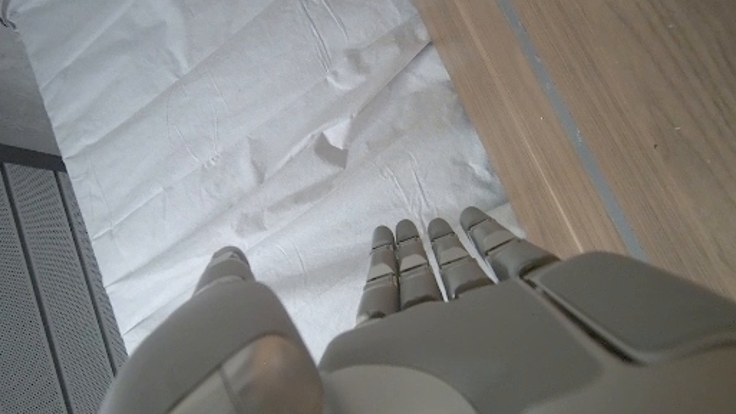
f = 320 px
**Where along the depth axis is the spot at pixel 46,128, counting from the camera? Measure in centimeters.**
It's 121.6 cm away.

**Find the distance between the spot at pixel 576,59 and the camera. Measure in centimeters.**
The camera is 25.9 cm from the spot at pixel 576,59.

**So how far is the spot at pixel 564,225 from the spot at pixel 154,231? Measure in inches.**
That's roughly 29.9 in.

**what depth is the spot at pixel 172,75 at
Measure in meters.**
0.696 m, roughly.

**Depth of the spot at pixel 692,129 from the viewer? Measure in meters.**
Roughly 0.192 m.

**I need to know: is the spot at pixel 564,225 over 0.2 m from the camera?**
Yes

